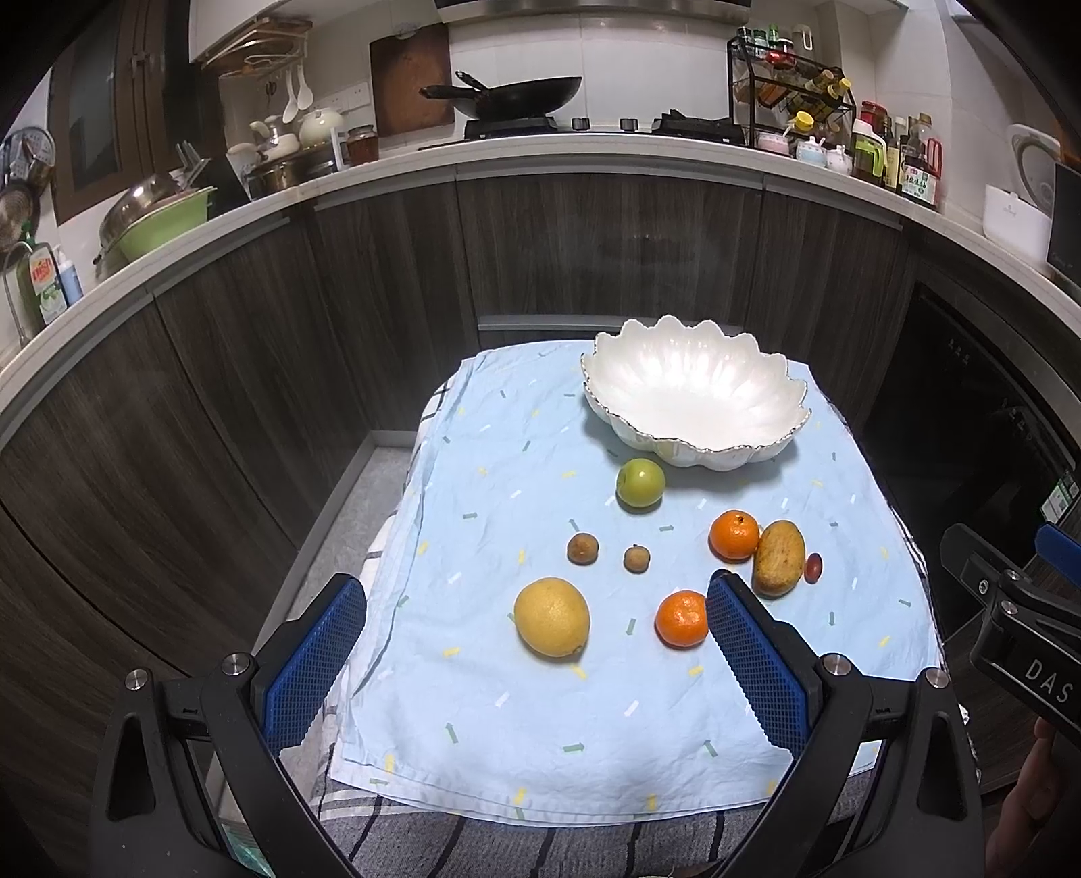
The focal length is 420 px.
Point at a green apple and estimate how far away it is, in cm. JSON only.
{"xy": [640, 483], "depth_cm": 38.0}
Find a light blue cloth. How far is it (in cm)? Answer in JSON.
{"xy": [456, 718], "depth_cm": 26.1}
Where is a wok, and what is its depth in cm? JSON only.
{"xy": [519, 105], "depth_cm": 68.9}
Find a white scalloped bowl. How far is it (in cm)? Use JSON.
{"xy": [688, 394], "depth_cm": 52.5}
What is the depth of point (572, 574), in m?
0.352
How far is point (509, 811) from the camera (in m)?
0.209
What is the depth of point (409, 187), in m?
0.670
